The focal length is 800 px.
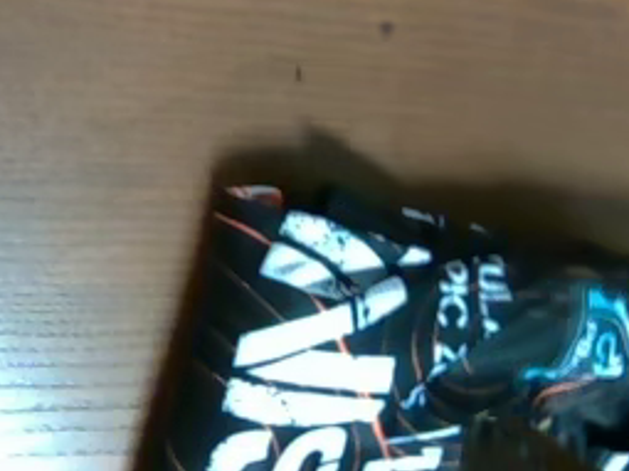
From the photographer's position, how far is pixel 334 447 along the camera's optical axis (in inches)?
10.77

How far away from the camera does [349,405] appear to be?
268 millimetres

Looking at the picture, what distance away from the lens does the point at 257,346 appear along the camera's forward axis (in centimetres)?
25.0

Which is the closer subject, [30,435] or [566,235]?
[30,435]

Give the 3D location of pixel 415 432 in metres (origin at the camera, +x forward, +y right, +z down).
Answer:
(0.287, 0.033, 0.067)

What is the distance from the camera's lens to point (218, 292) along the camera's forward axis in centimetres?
25.2

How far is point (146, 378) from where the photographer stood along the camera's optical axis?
278 mm

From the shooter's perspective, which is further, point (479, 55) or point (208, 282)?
point (479, 55)

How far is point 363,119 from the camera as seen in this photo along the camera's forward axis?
0.29 metres

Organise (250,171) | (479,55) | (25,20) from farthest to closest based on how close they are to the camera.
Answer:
(479,55), (250,171), (25,20)

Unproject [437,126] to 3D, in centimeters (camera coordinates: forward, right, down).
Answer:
(31.3, 4.6, -4.2)

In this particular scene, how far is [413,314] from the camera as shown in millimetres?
266

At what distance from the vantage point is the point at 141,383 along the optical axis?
27.7 centimetres

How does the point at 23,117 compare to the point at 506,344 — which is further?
the point at 506,344

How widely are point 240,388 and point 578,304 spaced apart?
124 mm

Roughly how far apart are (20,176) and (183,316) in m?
0.08

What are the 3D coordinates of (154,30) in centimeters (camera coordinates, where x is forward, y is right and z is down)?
(24.5, -5.1, -6.5)

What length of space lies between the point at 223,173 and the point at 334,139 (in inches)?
1.76

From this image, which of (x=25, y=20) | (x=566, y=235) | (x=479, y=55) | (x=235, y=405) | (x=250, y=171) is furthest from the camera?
(x=566, y=235)

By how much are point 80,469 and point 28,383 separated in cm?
3.9

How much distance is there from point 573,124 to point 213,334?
186 millimetres

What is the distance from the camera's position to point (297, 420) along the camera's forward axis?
0.26m

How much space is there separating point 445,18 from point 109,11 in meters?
0.13
